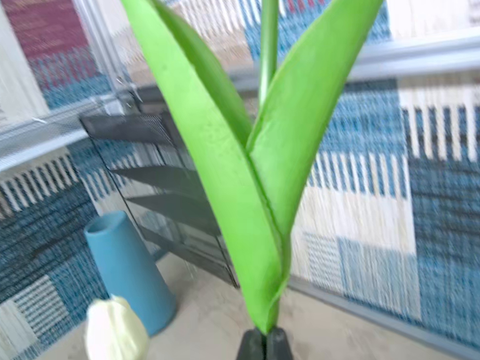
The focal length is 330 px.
[INFO] real length of the blue vase: 226 mm.
[INFO] farther object (the white tulip | the blue vase): The blue vase.
